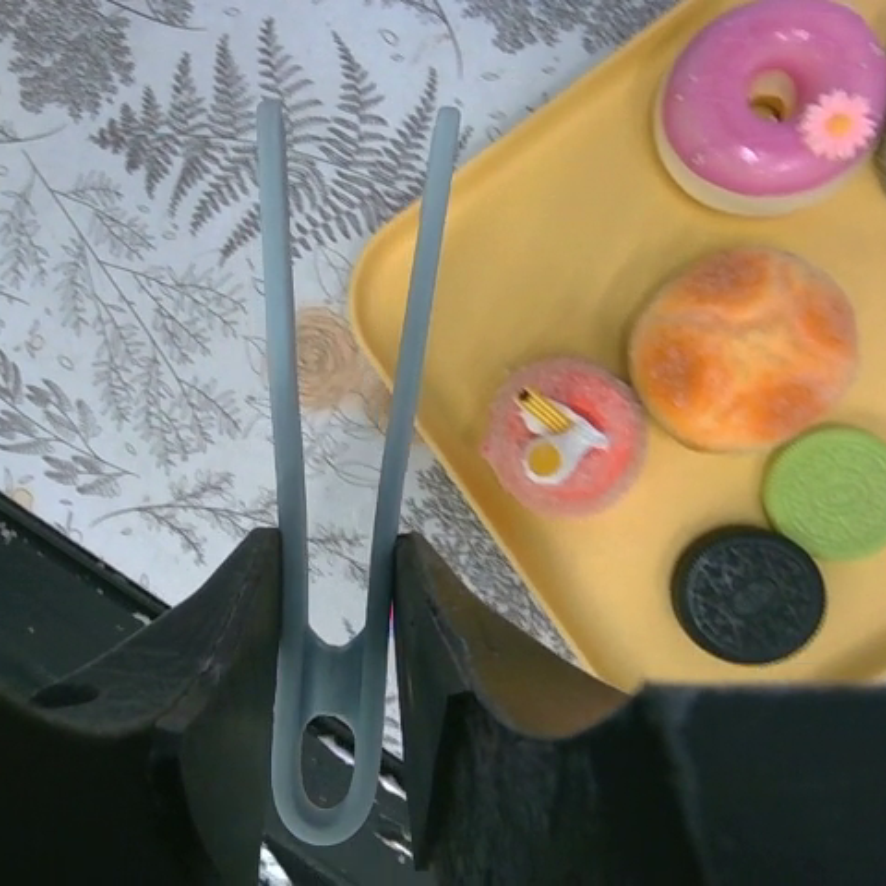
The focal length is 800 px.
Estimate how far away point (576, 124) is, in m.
0.291
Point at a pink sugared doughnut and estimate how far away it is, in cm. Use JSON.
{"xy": [772, 102], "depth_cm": 25.5}
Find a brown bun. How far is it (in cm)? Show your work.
Position in the image: (744, 333)
Opposite edges: (654, 416), (835, 285)
Span in the image = √((835 - 654)² + (416 - 285)²) = 223 px
Real span ≈ 6.6 cm
Distance from the camera = focal length × real span / span in the image = 800 × 6.6 / 223 = 23.7 cm
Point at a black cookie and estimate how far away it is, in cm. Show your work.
Position in the image: (744, 580)
Opposite edges: (748, 526), (748, 663)
Span in the image = 663 - 526 = 137 px
Real span ≈ 4.5 cm
Distance from the camera = focal length × real span / span in the image = 800 × 4.5 / 137 = 26.3 cm
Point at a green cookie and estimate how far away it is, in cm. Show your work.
Position in the image: (837, 480)
Opposite edges: (837, 427), (837, 558)
Span in the image = 558 - 427 = 131 px
Real span ≈ 4.3 cm
Distance from the camera = focal length × real span / span in the image = 800 × 4.3 / 131 = 26.3 cm
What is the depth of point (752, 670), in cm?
27.0
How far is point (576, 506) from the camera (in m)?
0.262
